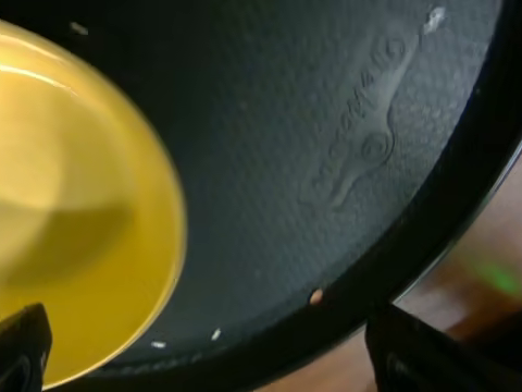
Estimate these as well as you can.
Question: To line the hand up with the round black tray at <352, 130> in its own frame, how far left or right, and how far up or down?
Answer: right: 0.065 m; up: 0.029 m

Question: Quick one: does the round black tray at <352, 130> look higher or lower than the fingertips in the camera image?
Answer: higher

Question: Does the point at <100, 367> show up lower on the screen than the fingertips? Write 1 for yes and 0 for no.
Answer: 1

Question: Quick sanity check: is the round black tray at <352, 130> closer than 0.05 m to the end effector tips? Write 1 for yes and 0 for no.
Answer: 0

